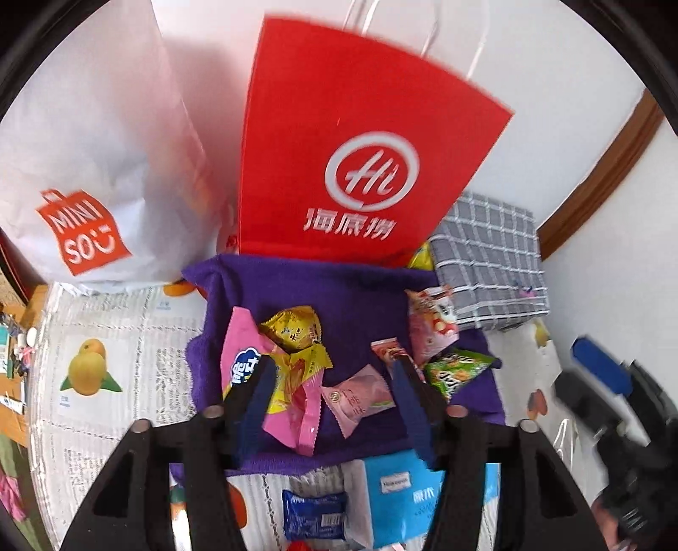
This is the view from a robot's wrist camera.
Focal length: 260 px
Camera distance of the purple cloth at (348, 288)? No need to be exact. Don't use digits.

thirty-one centimetres

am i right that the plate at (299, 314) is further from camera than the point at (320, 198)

not in the image

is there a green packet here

yes

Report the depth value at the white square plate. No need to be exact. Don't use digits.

not in the image

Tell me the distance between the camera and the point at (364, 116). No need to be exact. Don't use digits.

sixteen centimetres

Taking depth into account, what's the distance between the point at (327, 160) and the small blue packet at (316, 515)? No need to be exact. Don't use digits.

thirty centimetres

